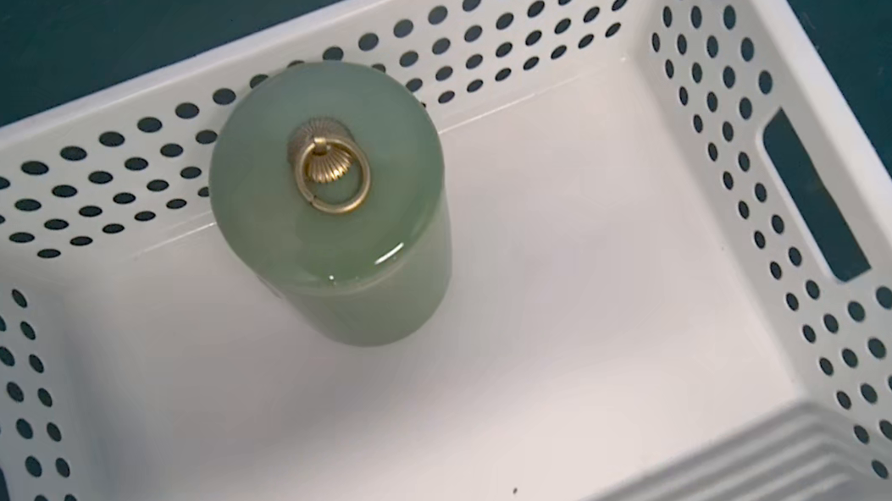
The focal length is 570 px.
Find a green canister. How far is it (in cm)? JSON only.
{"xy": [325, 163], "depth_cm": 17.8}
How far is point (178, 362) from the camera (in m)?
0.260
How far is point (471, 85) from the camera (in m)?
0.273
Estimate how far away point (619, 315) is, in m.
0.267
